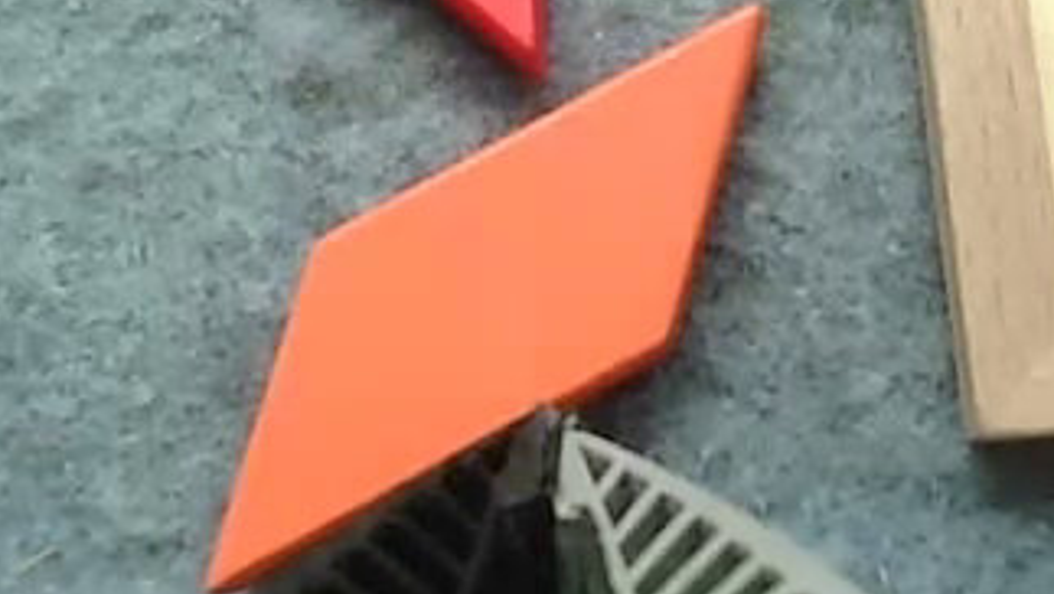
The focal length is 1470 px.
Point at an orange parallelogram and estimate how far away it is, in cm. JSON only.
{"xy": [491, 295], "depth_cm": 13.8}
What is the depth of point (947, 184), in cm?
13.7
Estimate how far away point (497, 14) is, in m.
0.142
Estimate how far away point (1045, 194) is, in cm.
13.6
